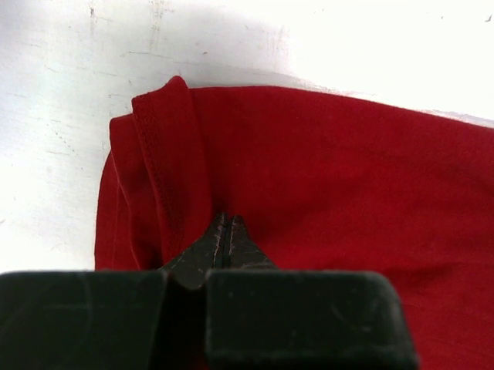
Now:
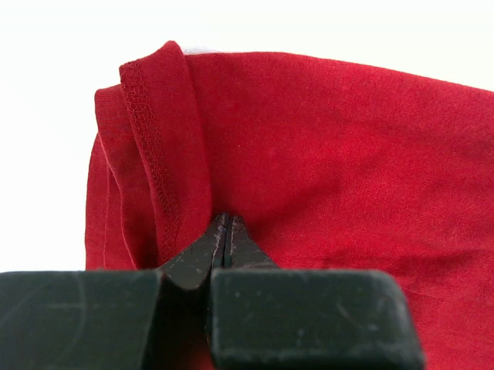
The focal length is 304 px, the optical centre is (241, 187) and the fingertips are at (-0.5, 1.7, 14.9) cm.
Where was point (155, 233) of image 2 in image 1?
[160, 242]
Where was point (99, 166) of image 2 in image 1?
[110, 185]
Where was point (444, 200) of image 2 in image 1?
[424, 217]
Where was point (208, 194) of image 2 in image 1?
[209, 206]
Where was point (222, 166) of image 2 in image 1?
[222, 182]
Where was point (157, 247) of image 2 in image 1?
[162, 253]
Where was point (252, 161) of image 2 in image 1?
[249, 179]
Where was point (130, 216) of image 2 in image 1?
[137, 229]
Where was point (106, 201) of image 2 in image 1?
[115, 216]
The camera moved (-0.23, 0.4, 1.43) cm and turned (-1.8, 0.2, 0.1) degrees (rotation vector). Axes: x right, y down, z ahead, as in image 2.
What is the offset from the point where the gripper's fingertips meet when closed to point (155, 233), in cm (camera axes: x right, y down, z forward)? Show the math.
Same point in image 1: (160, 242)
Lens distortion: small
With the camera's turn undone = (160, 242) rotated by (1.8, -0.2, -0.1) degrees = (159, 232)
Parallax in x = 159 - 155 = 4 px, too small to triangulate
Depth ~ 14.5 cm
Right of the camera = (x - centre x) * depth / focal length = (155 - 241) * 14.5 / 304 = -4.1 cm
Down from the camera = (y - centre y) * depth / focal length = (233 - 187) * 14.5 / 304 = 2.2 cm
Offset = (right, down, depth) - fingertips = (-4.1, 2.2, 14.5) - (-0.5, 1.7, 14.9) = (-3.6, 0.5, -0.4) cm
Would the fingertips close on that exact spot? maybe
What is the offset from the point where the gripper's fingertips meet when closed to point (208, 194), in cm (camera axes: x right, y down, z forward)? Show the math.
Same point in image 1: (209, 206)
Lens distortion: small
With the camera's turn undone = (209, 206) rotated by (1.8, -0.2, -0.1) degrees = (208, 196)
Parallax in y = 196 - 194 = 2 px, too small to triangulate
Depth ~ 13.6 cm
Right of the camera = (x - centre x) * depth / focal length = (208 - 241) * 13.6 / 304 = -1.5 cm
Down from the camera = (y - centre y) * depth / focal length = (194 - 187) * 13.6 / 304 = 0.3 cm
Offset = (right, down, depth) - fingertips = (-1.5, 0.3, 13.6) - (-0.5, 1.7, 14.9) = (-1.0, -1.4, -1.3) cm
Would the fingertips close on that exact spot? no
